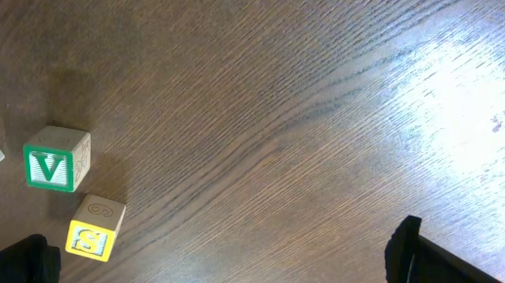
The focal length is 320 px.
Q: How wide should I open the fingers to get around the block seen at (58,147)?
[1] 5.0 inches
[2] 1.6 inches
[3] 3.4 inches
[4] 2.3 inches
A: [2]
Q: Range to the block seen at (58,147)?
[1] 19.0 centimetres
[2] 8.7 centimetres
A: [1]
